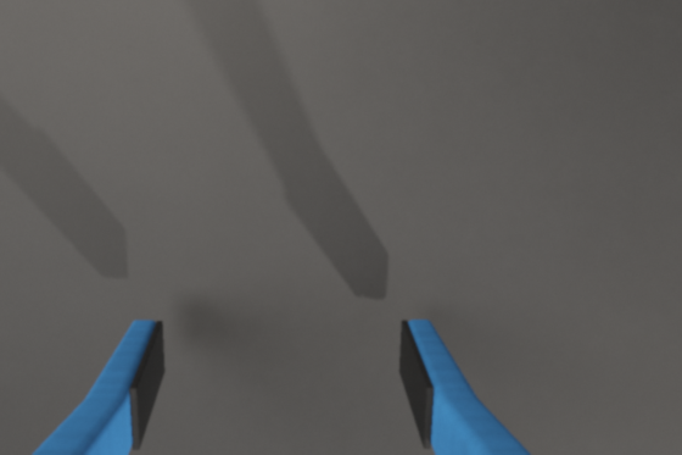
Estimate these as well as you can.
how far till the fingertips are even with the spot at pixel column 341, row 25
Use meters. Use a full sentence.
The remaining forward travel before the fingers are even with the spot at pixel column 341, row 25 is 0.012 meters.
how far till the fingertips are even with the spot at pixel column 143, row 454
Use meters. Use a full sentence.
The remaining forward travel before the fingers are even with the spot at pixel column 143, row 454 is 0.016 meters.
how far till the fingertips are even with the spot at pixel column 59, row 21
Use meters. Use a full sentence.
The remaining forward travel before the fingers are even with the spot at pixel column 59, row 21 is 0.016 meters.
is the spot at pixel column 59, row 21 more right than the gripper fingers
Nope
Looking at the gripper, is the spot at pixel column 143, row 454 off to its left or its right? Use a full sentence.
The lateral correction needed for the spot at pixel column 143, row 454 is to the left.
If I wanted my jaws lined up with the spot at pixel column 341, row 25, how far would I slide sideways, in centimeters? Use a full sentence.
The lateral offset of the spot at pixel column 341, row 25 from the gripper fingertips is 1.2 centimeters to the right.
